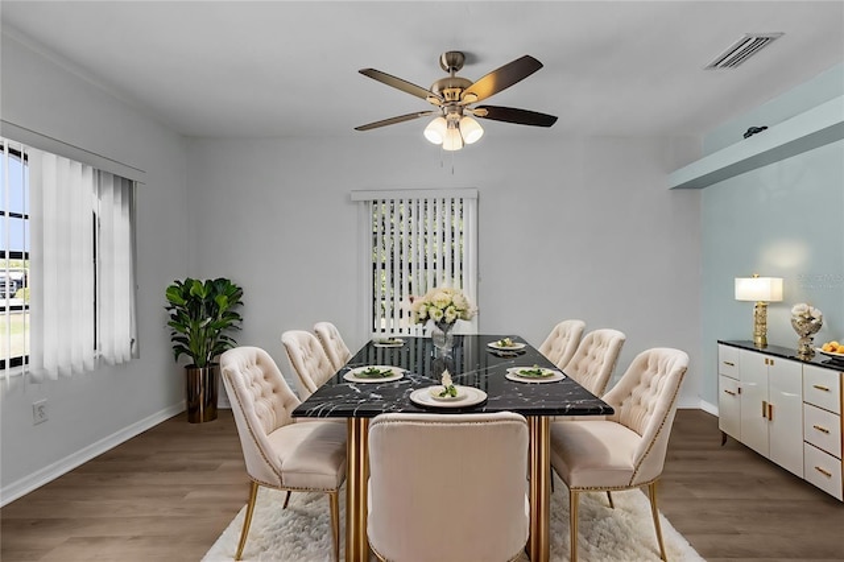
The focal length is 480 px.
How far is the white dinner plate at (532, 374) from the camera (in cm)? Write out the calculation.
Endpoints: (505, 375), (566, 376)
True span ≈ 29.4 cm
Apparent span = √((566 − 505)² + (376 − 375)²) = 61 px
Depth = focal length × true span / apparent span = 480 × 29.4 / 61 = 231.3 cm
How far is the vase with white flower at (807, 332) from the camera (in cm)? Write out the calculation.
Endpoints: (808, 304), (802, 359)
True span ≈ 36.9 cm
Apparent span = √((808 − 802)² + (359 − 304)²) = 55 px
Depth = focal length × true span / apparent span = 480 × 36.9 / 55 = 322.0 cm
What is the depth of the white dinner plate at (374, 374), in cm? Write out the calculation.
Endpoints: (344, 374), (404, 374)
True span ≈ 30.0 cm
Apparent span = 404 − 344 = 60 px
Depth = focal length × true span / apparent span = 480 × 30.0 / 60 = 240.0 cm
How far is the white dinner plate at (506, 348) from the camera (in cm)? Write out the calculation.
Endpoints: (487, 344), (524, 347)
True span ≈ 25.7 cm
Apparent span = √((524 − 487)² + (347 − 344)²) = 37 px
Depth = focal length × true span / apparent span = 480 × 25.7 / 37 = 333.4 cm
